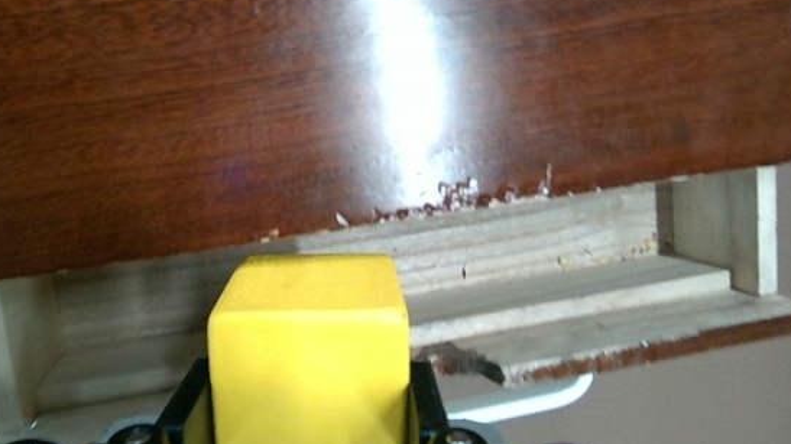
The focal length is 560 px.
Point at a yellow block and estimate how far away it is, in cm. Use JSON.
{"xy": [310, 356], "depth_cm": 14.1}
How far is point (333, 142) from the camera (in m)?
0.170
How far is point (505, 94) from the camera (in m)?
0.179
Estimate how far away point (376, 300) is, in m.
0.149
